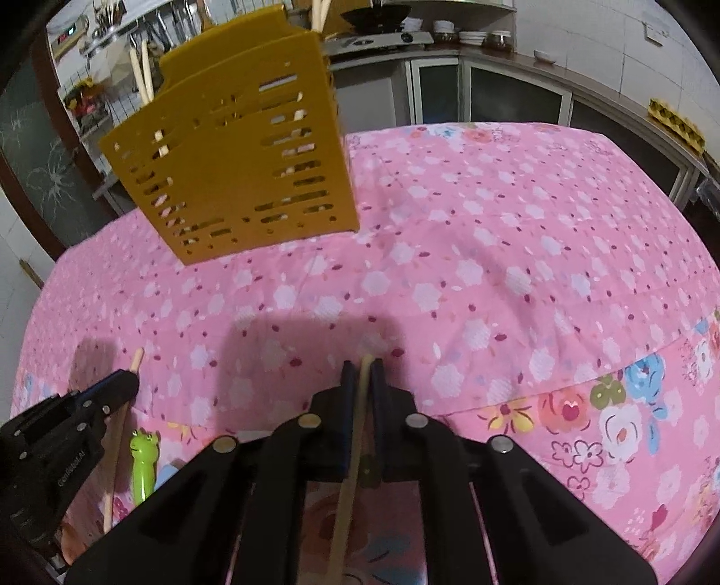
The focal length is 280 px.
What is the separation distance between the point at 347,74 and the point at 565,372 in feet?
3.625

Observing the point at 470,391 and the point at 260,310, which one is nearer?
the point at 470,391

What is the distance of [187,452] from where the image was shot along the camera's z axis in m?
0.111

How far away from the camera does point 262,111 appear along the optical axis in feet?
0.372

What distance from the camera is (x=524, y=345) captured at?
11.8cm

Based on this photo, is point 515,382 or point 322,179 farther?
point 322,179

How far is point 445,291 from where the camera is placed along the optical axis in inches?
5.62

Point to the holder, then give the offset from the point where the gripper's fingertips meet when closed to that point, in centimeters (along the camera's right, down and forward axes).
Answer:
[234, 157], offset (-7.3, -11.5, 0.3)

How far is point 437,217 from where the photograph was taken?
174 millimetres

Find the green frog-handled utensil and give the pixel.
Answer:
[144, 463]

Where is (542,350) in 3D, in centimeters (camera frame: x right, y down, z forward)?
(9.0, 2.7, 11.4)

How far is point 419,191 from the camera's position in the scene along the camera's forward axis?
0.194m

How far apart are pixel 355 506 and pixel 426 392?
2.37 inches

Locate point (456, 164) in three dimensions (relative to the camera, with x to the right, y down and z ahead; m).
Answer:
(0.083, -0.114, 0.213)

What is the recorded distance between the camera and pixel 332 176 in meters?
0.152

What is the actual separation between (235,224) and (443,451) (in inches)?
7.02

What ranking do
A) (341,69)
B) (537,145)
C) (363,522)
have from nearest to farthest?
(363,522) < (537,145) < (341,69)

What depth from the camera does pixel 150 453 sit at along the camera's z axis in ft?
0.344

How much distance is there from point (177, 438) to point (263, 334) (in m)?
0.083
